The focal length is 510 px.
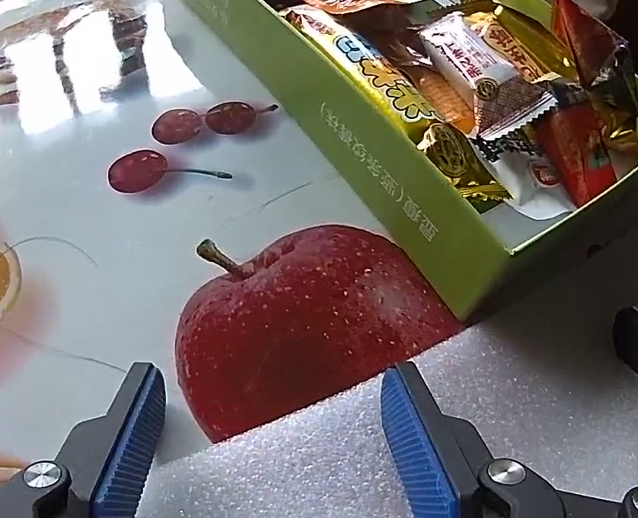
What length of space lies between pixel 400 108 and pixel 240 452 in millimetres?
114

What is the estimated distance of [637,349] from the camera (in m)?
0.137

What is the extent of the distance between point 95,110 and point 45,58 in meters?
0.052

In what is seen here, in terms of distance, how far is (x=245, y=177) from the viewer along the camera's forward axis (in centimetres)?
16.8

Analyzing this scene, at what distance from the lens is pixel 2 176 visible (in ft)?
0.501

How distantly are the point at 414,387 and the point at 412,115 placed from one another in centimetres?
9.0

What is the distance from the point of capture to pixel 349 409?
0.123 meters

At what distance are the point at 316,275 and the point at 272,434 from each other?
0.052m

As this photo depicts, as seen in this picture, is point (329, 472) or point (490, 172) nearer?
point (329, 472)

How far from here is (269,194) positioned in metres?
0.166

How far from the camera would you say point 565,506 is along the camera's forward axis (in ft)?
0.236

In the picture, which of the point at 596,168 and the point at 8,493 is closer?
the point at 8,493

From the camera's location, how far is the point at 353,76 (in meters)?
0.169

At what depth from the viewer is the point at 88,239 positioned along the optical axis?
0.476 feet

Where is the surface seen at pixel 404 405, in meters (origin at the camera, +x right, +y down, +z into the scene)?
(0.018, 0.031, 0.103)

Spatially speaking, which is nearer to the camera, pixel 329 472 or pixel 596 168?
pixel 329 472

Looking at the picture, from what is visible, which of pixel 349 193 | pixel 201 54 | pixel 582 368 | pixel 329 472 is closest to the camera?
pixel 329 472

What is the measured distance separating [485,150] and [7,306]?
166mm

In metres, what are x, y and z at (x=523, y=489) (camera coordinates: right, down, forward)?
(0.035, 0.038, 0.073)

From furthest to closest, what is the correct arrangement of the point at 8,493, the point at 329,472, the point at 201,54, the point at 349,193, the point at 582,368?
the point at 201,54, the point at 349,193, the point at 582,368, the point at 329,472, the point at 8,493

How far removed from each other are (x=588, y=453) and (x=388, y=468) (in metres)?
0.063

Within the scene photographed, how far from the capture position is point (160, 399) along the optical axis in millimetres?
116

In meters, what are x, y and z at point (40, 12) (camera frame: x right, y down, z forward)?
(-0.144, -0.131, 0.216)
